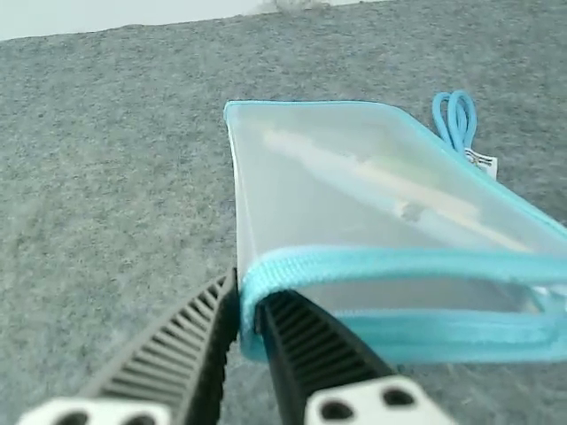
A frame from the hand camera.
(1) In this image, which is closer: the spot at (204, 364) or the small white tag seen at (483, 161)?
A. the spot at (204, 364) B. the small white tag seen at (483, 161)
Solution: A. the spot at (204, 364)
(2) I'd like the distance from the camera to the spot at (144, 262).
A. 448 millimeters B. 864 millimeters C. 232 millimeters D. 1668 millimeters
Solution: C. 232 millimeters
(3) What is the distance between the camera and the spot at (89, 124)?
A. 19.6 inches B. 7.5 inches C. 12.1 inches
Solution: C. 12.1 inches
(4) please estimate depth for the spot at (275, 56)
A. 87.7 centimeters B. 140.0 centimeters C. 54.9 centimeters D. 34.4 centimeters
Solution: D. 34.4 centimeters
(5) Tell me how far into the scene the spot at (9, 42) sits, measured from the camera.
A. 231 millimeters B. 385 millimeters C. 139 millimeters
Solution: B. 385 millimeters
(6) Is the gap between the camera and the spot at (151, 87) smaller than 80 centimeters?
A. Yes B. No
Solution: A. Yes
